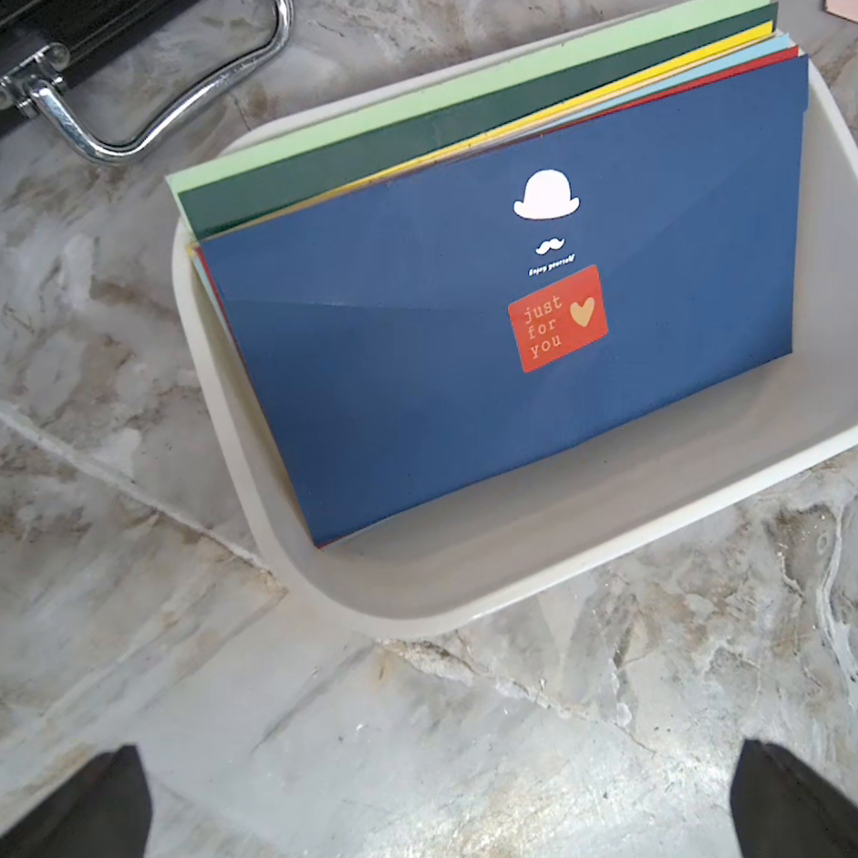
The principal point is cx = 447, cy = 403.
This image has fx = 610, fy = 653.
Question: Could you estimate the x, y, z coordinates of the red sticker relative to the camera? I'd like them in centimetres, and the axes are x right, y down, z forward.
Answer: (4.3, -3.9, 22.5)

